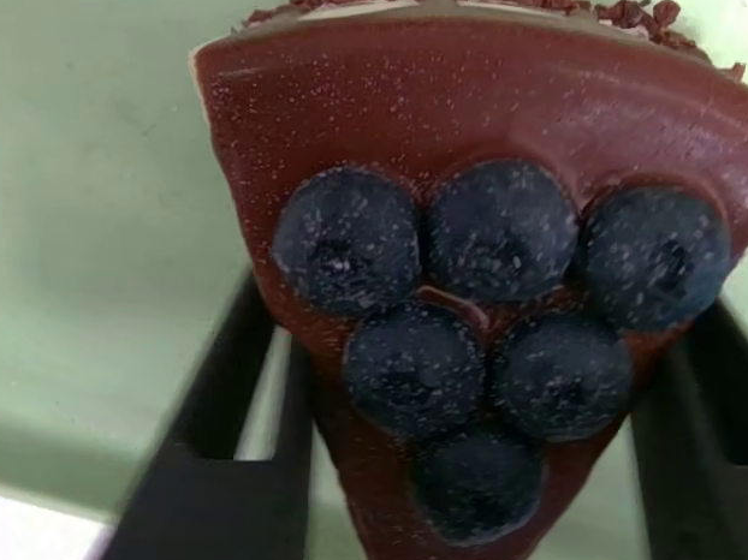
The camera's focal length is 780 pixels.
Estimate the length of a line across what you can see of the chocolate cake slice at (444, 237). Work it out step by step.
True size: about 7.1 cm
Endpoints: (193, 54), (646, 384)
Size in the image = sqrt((646 - 193)^2 + (384 - 54)^2) = 560 px
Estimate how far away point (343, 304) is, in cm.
9.5
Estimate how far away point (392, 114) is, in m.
0.089
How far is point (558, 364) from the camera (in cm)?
9.5
